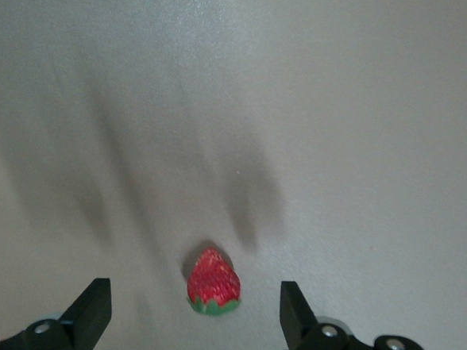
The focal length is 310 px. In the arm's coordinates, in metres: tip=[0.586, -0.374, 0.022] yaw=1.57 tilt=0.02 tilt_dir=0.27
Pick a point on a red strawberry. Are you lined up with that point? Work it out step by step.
Red strawberry: pixel (214, 282)
Going straight down, the gripper lands at: (197, 289)
Offset right in the picture ≈ 0.010 m
Offset up in the picture ≈ 0.003 m
Picture right, in the arm's axes = (cos(yaw), sin(yaw)) = (cos(1.57), sin(1.57)) = (0.001, 1.000)
Picture up, in the arm's axes = (-sin(yaw), cos(yaw)) = (-1.000, 0.001)
Move = offset right × picture right + offset up × picture up = 0.010 × (0.001, 1.000) + 0.003 × (-1.000, 0.001) = (-0.003, 0.010) m
Goal = tip + move = (0.586, -0.374) + (-0.003, 0.010) = (0.583, -0.364) m
Length of the move = √((-0.003)² + 0.010²) = 0.010 m
Lined up (within 0.02 m)? 0.010 < 0.02, so yes
